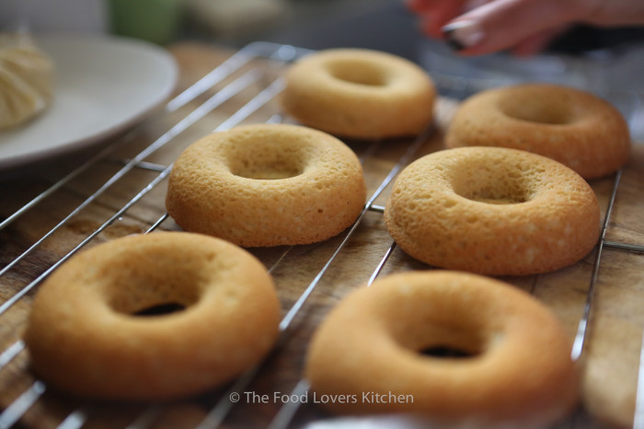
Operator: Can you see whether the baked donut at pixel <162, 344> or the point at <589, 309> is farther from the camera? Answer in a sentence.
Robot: That would be the point at <589, 309>.
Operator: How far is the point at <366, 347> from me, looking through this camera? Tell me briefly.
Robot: About 273mm.
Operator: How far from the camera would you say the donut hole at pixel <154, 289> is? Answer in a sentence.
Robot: The depth is 311mm.
